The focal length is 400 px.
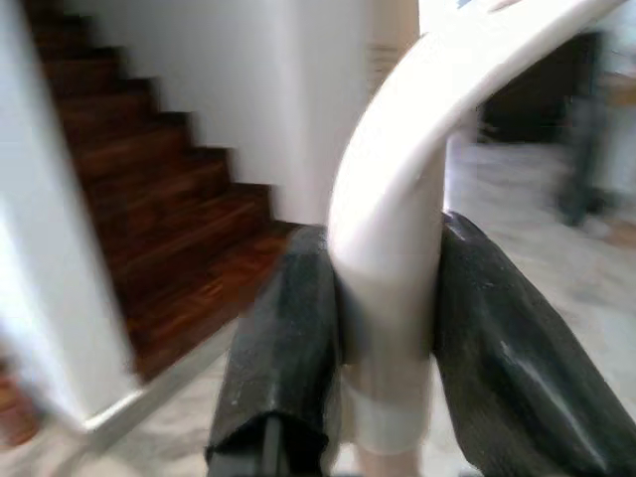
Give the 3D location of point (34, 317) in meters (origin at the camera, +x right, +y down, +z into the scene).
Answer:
(-0.615, 0.184, 0.882)

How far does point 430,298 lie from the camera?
73 mm

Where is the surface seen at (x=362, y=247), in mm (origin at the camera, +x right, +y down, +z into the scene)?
(8, 2, 67)

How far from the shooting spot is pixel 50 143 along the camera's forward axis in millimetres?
852

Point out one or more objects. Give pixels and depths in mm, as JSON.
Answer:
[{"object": "grip", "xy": [397, 220], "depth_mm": 63}]

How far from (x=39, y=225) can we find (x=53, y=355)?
301 millimetres

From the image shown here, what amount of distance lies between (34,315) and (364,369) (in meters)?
1.019

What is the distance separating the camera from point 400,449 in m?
0.099

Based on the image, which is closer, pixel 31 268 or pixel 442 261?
pixel 442 261

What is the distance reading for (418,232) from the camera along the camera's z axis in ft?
0.215

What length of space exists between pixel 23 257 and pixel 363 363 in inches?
38.22

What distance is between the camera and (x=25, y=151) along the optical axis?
82.5cm

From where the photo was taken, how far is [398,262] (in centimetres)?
6.7

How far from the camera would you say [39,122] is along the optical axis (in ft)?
2.744

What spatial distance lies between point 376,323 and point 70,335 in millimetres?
1038

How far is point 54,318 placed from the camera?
88.5cm
